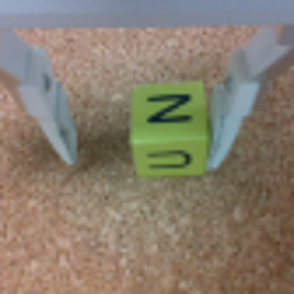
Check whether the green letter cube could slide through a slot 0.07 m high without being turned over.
Yep
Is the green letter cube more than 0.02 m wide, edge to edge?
Yep
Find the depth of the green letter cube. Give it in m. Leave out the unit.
0.176
